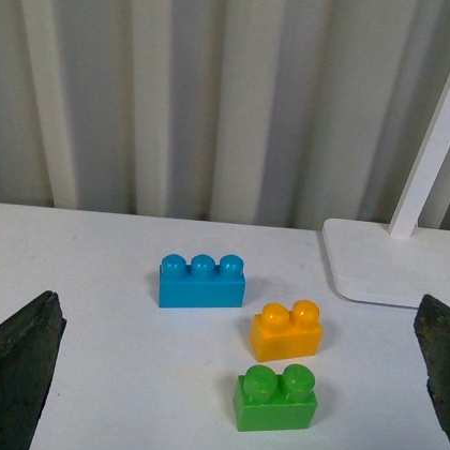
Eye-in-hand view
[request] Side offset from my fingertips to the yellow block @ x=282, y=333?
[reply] Estimate: 7.6 centimetres to the right.
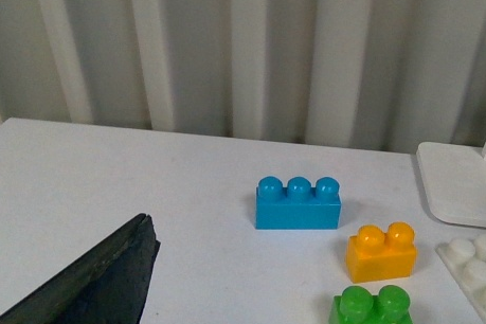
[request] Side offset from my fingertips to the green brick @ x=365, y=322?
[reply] Estimate: 5.7 centimetres to the right.
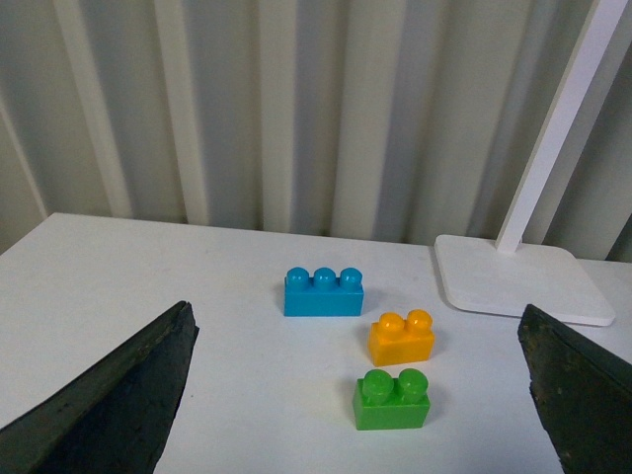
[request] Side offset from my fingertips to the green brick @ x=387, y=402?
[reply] Estimate: 5.6 centimetres to the right.
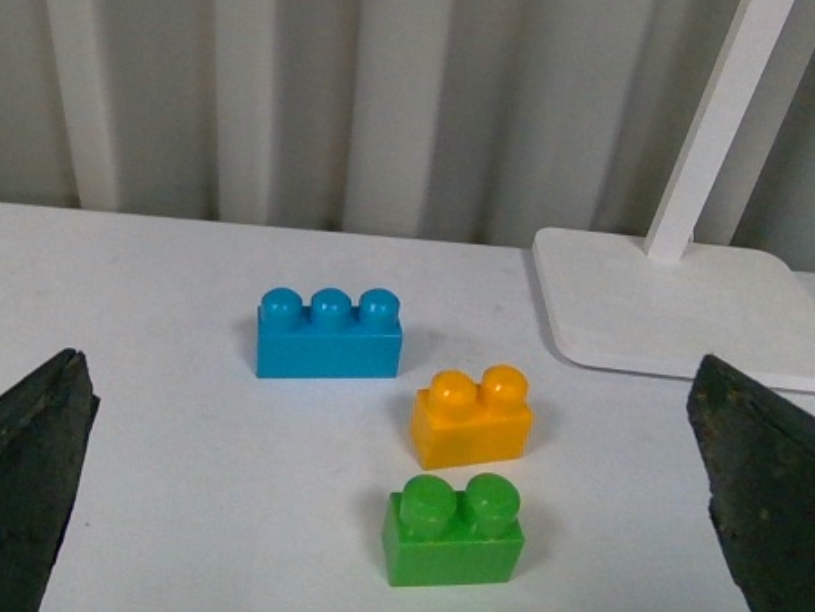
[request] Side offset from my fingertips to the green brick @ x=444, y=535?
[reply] Estimate: 5.4 centimetres to the right.
